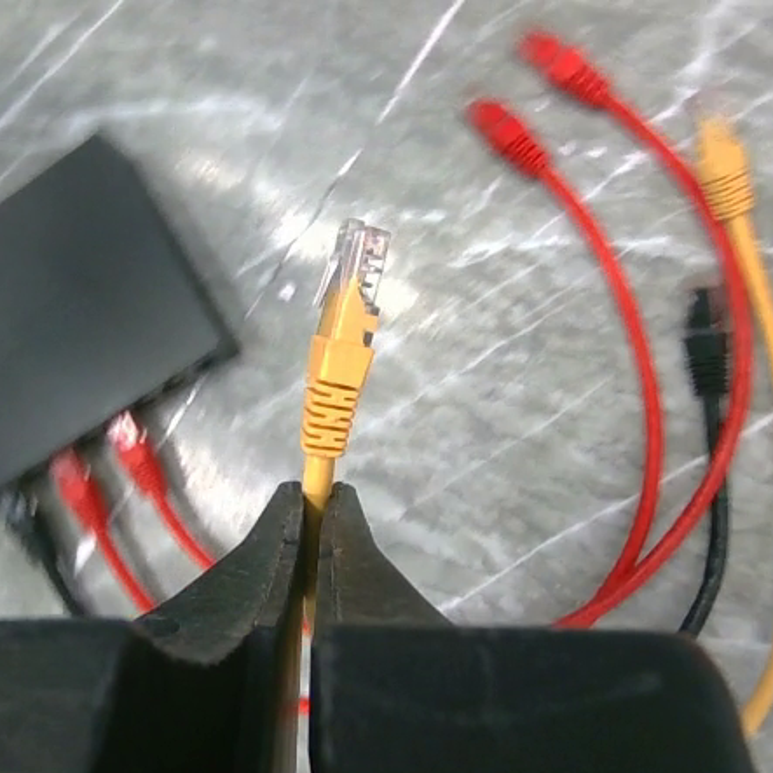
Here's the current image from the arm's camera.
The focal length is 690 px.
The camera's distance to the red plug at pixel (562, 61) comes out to 25.5 centimetres.
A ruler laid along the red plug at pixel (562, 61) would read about 4.0 centimetres.
